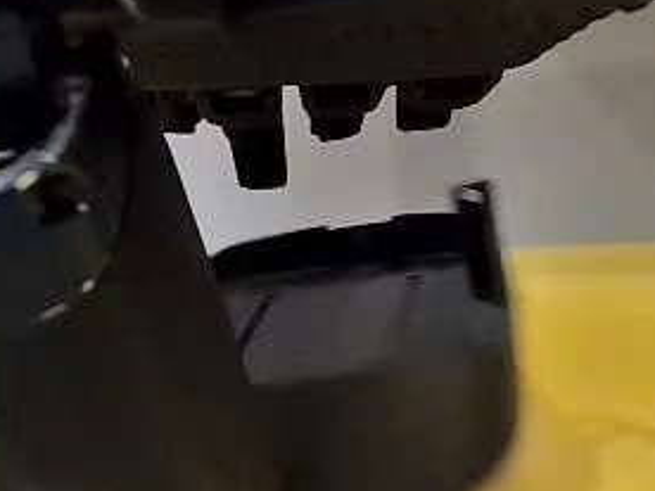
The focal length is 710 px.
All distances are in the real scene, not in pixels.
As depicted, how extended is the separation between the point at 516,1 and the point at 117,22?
3.2cm

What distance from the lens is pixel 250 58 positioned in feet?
0.207

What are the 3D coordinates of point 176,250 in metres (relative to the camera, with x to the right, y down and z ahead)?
(-0.013, 0.000, 0.060)

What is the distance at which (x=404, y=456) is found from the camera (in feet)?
0.498

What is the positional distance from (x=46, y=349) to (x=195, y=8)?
0.028 metres

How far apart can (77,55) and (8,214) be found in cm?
1.5

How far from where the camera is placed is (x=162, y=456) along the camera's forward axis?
6.0 cm

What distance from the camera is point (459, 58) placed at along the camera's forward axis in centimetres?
7.2

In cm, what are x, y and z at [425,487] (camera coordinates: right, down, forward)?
(2.0, 5.0, 14.8)

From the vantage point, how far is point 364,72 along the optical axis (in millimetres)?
71

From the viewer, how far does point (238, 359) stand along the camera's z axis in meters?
0.070

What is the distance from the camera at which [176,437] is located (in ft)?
0.198

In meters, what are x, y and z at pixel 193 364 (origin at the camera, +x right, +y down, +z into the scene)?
(-0.012, 0.010, 0.062)

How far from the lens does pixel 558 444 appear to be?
6.89 inches

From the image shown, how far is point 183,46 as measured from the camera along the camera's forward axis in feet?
0.195
